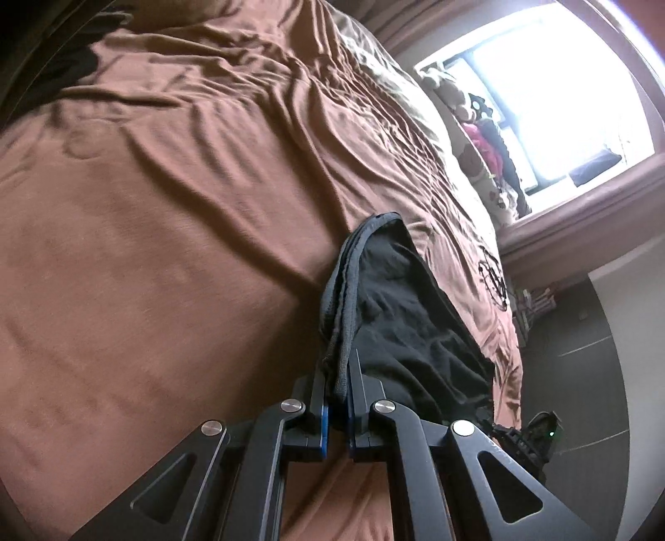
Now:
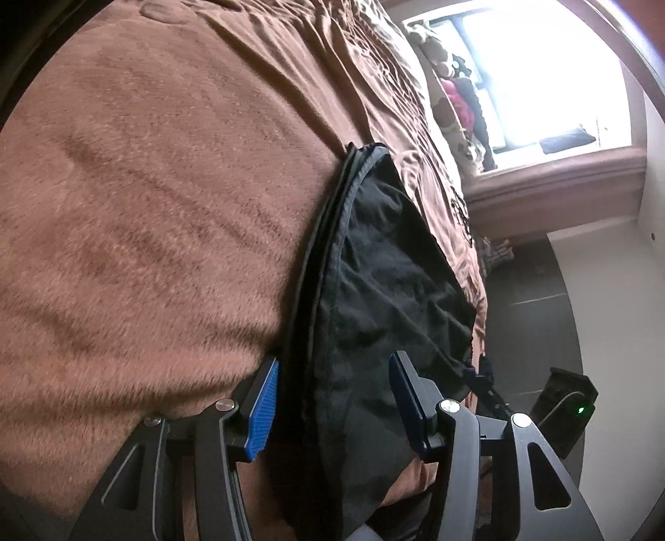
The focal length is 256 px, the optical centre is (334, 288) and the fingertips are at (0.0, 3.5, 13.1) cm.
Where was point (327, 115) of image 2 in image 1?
[270, 219]
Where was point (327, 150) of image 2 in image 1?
[255, 274]
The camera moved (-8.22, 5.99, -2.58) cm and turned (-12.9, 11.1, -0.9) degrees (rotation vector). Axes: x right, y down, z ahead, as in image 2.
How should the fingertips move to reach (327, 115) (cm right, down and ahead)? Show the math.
In image 1: (270, 219)
Lens distortion: significant, but it mostly cancels in the depth
Corrected for the turn = (270, 219) rotated by (12.9, -11.1, 0.9) degrees = (206, 142)
Shift in x = 206 - 327 = -121 px
Pixels from centre = 206 - 334 = -128 px
Depth = (focal length * move right - pixels from centre * move ahead) / shift = (256 * (-8.22) - (-128) * (-2.58)) / (-121) = (-2104.32 - 330.24) / (-121) = -2434.56 / (-121) = 20.1 cm
Right of the camera: about -0.7 cm
Down from the camera: about -16.4 cm
From the fingertips = (right, down, depth) - fingertips = (-0.7, -16.4, 20.1) - (0.0, 3.5, 13.1) = (-0.7, -19.9, 7.0) cm
Would the fingertips close on that exact spot? no
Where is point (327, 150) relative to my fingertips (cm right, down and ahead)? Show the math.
In image 1: (255, 274)
Lens distortion: significant, but it mostly cancels in the depth
Corrected for the turn = (255, 274) rotated by (12.9, -11.1, 0.9) degrees = (192, 208)
Shift in x = 192 - 327 = -135 px
Pixels from centre = 192 - 334 = -142 px
Depth = (focal length * move right - pixels from centre * move ahead) / shift = (256 * (-8.22) - (-142) * (-2.58)) / (-135) = (-2104.32 - 366.36) / (-135) = -2470.68 / (-135) = 18.3 cm
Right of the camera: about -0.5 cm
Down from the camera: about -11.0 cm
From the fingertips = (right, down, depth) - fingertips = (-0.5, -11.0, 18.3) - (0.0, 3.5, 13.1) = (-0.5, -14.5, 5.2) cm
Would the fingertips close on that exact spot? no
